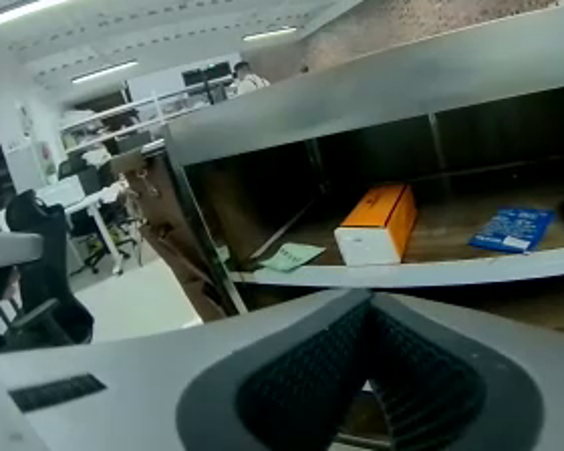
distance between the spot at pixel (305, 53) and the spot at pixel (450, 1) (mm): 3353
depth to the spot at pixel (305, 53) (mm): 5528
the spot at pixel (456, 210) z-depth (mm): 512
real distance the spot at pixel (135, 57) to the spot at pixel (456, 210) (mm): 5402
